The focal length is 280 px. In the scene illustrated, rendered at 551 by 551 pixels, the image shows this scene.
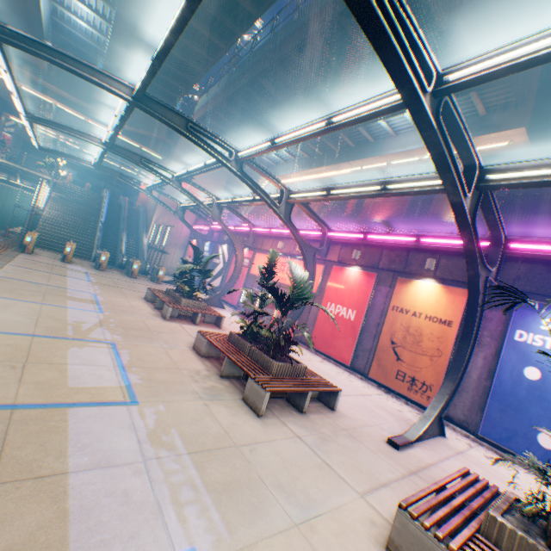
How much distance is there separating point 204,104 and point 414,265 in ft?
80.3

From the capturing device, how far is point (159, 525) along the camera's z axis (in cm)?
291

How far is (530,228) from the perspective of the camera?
346 inches

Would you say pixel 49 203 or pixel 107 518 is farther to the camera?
pixel 49 203

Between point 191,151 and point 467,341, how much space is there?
1218 inches

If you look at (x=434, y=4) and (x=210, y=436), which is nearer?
(x=210, y=436)

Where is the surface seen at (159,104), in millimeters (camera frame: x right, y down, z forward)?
(-3622, -5345, 8617)

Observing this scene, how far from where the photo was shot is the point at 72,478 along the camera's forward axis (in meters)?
3.13

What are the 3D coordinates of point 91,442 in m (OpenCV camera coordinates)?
(-2.50, 2.26, 3.74)

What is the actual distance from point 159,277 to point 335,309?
569 inches

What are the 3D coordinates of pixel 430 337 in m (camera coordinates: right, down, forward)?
(5.63, 2.27, 10.04)

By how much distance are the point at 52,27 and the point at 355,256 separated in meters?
26.2

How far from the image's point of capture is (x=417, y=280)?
10.9m

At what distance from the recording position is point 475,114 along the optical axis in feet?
51.2

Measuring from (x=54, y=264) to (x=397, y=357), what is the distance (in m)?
18.6

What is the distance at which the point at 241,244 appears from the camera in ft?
63.1

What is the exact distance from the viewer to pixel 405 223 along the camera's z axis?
12.1 m

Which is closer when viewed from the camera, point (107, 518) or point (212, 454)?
point (107, 518)

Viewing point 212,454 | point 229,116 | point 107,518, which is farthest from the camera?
point 229,116

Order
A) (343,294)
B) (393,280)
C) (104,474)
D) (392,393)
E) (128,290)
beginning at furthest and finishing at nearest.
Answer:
(128,290)
(343,294)
(393,280)
(392,393)
(104,474)

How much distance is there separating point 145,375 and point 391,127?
20856 millimetres

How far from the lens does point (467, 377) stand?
9.03 metres

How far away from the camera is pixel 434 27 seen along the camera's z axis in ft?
39.5
